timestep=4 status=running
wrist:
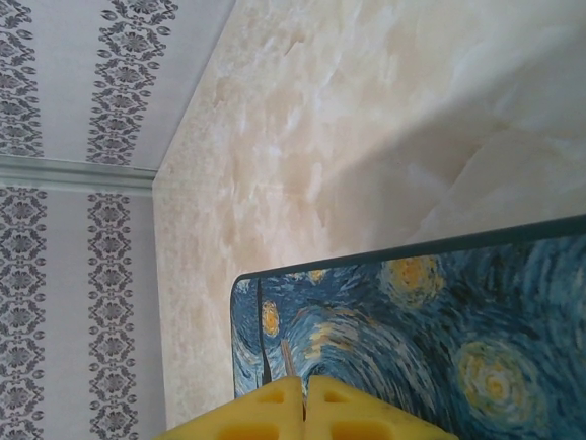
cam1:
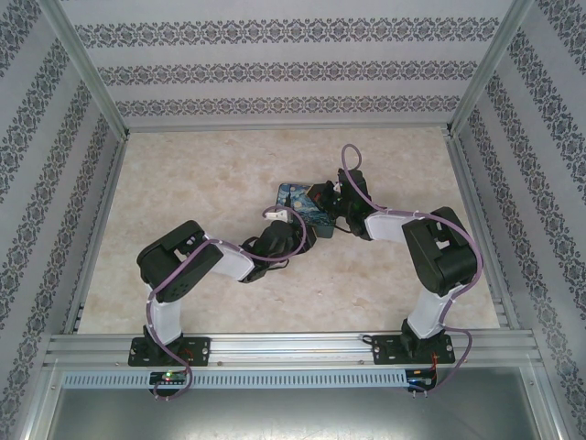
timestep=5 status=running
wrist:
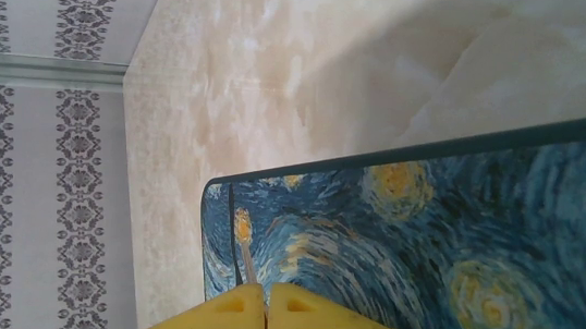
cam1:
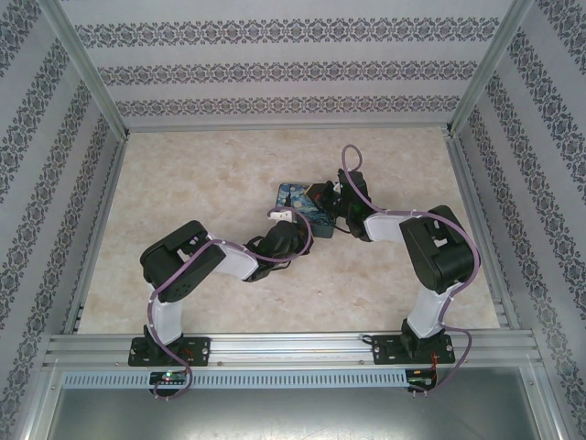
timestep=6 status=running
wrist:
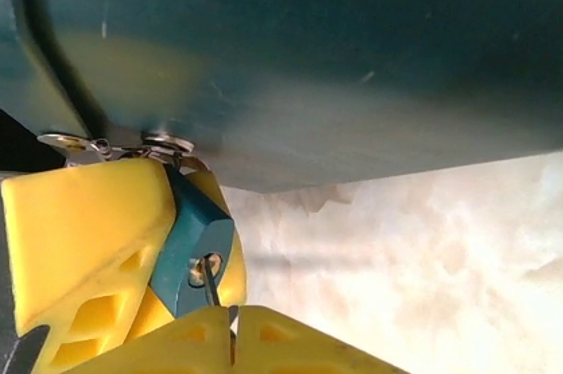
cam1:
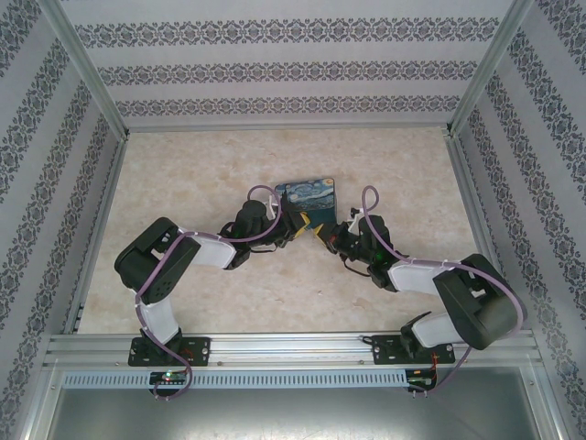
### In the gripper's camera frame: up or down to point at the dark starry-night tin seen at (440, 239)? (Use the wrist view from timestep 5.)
Up, in the camera frame.

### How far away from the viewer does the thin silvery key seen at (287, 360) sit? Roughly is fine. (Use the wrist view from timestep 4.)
The camera is 13 cm from the thin silvery key seen at (287, 360).

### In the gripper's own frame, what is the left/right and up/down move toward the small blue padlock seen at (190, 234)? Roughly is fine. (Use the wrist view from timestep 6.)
1 cm left and 1 cm up should do it.

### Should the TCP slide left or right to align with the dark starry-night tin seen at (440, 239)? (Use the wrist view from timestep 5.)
Right!

